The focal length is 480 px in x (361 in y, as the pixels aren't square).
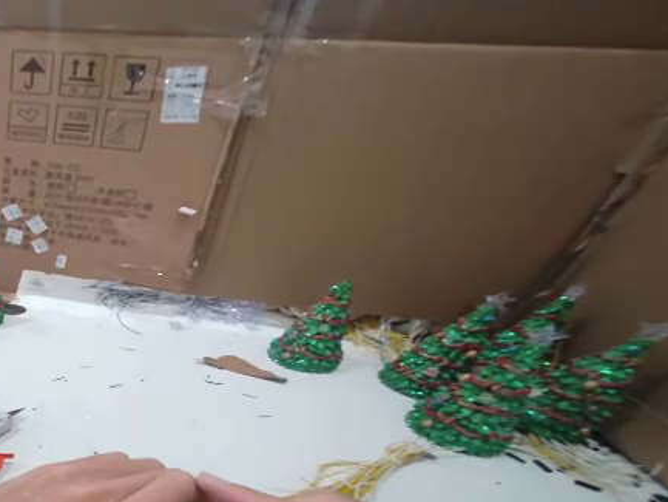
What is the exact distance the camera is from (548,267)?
0.946 metres

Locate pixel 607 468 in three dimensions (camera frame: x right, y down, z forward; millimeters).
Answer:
(292, 332, 709)

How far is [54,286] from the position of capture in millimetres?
816

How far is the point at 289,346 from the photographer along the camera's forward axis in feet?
2.495

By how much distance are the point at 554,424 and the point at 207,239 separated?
533 mm

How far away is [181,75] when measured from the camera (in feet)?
2.329

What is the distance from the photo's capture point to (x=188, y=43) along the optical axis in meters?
0.701

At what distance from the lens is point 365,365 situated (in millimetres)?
835

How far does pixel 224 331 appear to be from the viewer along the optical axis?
2.678 ft

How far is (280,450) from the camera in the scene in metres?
0.521

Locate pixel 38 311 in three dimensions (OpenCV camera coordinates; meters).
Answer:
(-0.429, 0.100, 0.695)

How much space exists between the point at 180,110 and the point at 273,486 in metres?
0.628

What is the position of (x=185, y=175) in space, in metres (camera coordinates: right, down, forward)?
(-0.194, -0.154, 0.749)

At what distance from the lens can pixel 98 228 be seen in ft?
2.426
